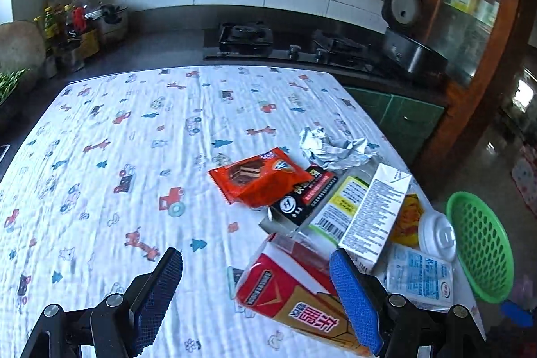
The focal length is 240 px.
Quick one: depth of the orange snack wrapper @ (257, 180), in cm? Approximately 28.0 centimeters.
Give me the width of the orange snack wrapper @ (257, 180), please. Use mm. Maybe 104 millimeters.
